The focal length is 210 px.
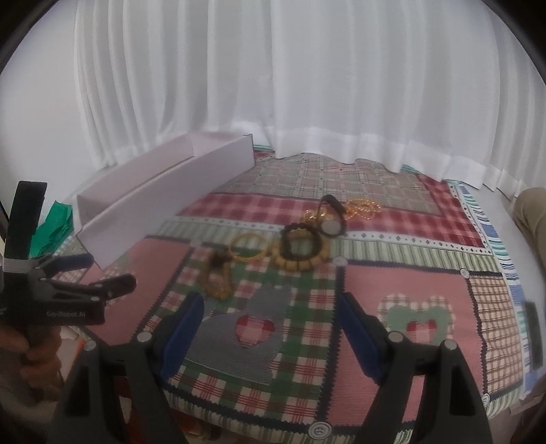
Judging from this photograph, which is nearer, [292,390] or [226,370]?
[292,390]

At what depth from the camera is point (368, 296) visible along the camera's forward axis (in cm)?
24.8

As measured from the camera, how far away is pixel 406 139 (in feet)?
1.410

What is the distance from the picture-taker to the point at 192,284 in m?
0.289

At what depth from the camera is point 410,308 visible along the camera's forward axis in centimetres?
22.3

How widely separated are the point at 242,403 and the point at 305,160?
58.2 cm

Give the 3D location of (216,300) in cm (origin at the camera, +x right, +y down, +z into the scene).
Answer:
(-7.2, 8.7, 26.7)

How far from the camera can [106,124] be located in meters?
0.702

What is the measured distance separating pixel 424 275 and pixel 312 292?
0.185 meters

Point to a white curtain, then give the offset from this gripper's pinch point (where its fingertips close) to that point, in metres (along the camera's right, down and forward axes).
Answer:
[273, 85], offset (0.010, -0.442, 0.334)

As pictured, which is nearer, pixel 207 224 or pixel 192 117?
pixel 207 224

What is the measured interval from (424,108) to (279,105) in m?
0.427

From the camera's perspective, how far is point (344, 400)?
0.156 metres

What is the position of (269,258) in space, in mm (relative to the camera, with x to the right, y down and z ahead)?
(0, 34, 317)

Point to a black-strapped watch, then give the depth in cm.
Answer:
(330,219), 37.4 cm

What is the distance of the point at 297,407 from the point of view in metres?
0.158

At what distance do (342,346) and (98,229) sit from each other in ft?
1.396

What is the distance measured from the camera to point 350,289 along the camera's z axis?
0.260 meters

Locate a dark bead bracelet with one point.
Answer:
[300,244]

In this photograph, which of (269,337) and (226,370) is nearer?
(226,370)
